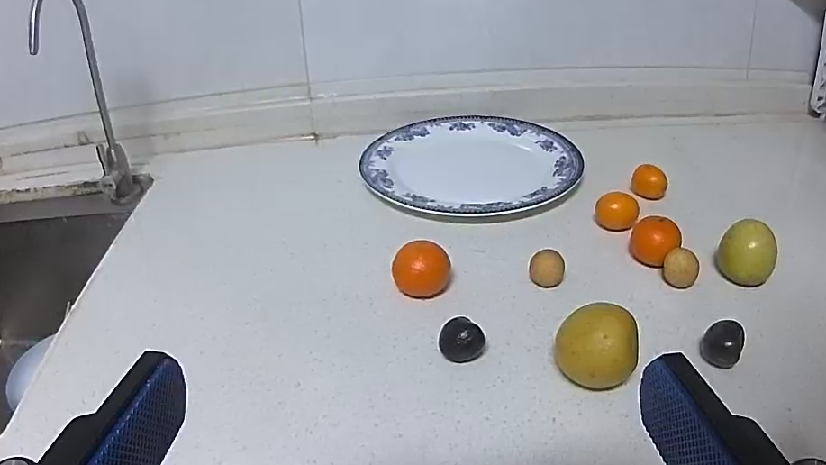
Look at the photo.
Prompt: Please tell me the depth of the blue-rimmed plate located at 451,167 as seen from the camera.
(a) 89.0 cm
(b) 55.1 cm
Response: b

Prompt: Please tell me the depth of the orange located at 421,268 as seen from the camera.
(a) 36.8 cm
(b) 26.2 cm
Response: a

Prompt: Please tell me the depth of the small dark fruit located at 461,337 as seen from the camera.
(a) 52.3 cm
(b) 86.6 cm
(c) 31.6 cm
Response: c

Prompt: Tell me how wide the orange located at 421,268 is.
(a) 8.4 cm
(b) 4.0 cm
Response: b

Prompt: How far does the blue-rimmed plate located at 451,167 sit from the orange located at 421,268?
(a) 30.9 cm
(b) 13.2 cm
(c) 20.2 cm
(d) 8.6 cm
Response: c

